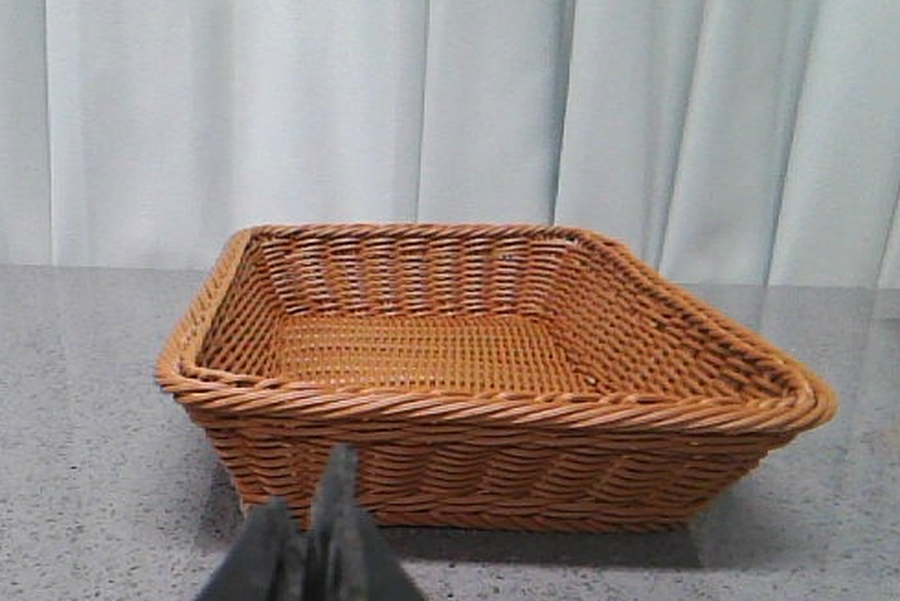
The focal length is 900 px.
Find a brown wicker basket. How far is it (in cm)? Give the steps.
Location: (649, 414)
Opposite edges: (159, 364), (827, 387)
Apparent size = √((827 − 159)² + (387 − 364)²) = 668 px
Actual size ≈ 23.8 cm
Depth = focal length × actual size ÷ apparent size = 900 × 23.8 ÷ 668 = 32.1 cm
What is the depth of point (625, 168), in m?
0.754
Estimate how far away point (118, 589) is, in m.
0.311
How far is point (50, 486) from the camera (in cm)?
38.5
